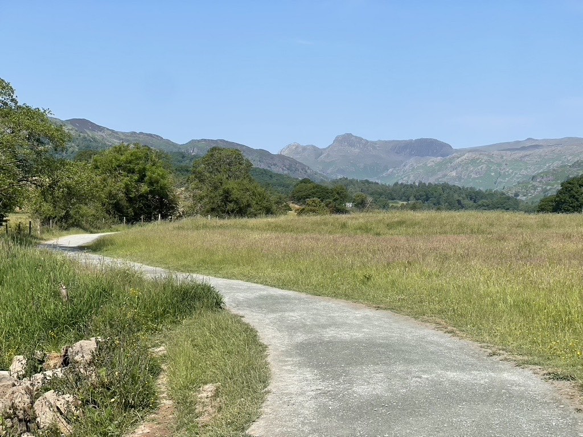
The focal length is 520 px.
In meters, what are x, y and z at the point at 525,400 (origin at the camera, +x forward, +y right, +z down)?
(5.32, 2.38, 1.86)

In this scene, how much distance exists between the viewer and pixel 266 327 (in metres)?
9.05

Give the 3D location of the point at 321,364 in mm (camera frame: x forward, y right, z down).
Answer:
(6746, 393, 1885)

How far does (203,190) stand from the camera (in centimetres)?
7462

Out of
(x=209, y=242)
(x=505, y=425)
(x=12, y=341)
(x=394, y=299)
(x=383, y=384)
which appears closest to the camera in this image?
(x=505, y=425)

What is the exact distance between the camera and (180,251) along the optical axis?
21.3 metres

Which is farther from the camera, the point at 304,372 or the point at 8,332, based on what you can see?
the point at 8,332

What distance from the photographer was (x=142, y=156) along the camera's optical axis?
65.1 metres

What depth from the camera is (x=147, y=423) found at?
18.6ft

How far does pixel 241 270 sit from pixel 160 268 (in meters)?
3.36

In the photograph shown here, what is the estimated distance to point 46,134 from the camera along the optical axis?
996 inches

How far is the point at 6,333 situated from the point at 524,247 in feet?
54.5

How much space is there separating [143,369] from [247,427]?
220 centimetres

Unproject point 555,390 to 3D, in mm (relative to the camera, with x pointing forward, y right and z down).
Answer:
(5613, 2834, 1850)

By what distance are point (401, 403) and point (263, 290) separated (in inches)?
322

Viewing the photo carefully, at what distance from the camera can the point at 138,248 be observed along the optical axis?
24.7 meters

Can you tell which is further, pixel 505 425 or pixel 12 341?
pixel 12 341

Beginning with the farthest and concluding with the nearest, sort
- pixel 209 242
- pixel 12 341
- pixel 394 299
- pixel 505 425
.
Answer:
1. pixel 209 242
2. pixel 394 299
3. pixel 12 341
4. pixel 505 425

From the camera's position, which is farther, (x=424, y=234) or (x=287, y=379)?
(x=424, y=234)

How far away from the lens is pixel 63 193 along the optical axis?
989 inches

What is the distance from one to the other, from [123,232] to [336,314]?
26491 mm

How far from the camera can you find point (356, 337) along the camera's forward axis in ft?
26.8

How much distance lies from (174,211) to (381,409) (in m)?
68.4
